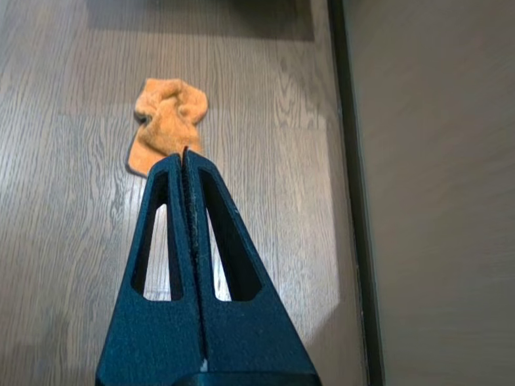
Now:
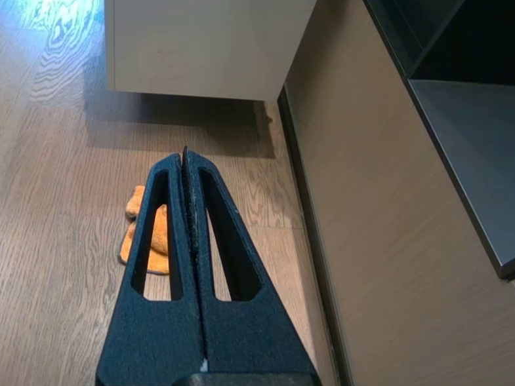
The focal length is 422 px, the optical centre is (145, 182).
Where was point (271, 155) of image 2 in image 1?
[310, 37]
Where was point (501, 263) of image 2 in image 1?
out of view
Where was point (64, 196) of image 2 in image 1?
[63, 92]
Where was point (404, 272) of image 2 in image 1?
[468, 212]
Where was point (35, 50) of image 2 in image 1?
out of view
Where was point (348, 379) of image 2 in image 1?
[372, 303]
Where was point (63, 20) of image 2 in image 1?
out of view
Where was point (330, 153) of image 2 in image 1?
[390, 44]
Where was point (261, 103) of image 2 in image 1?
out of view
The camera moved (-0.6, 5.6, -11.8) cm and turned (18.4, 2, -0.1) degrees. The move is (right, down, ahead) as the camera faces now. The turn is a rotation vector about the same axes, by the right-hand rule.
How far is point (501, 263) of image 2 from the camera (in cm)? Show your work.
Same point in image 1: out of view, so can't triangulate
Estimated depth ≈ 39.5 cm
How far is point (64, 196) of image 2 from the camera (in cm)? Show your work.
Same point in image 1: (63, 92)
Lens distortion: small
Without the rotation = (63, 92) rotated by (-18.4, -2, 0.1) degrees = (49, 229)
Shift in y = 229 − 196 = 33 px
Pixels from centre = 229 − 182 = 47 px
Depth = (focal length × move down − pixels from centre × move ahead) ÷ shift = (422 × 5.6 − 47 × (-11.8)) ÷ 33 = (2363.2 − (-554.6)) ÷ 33 = 2917.8 ÷ 33 = 88.4 cm
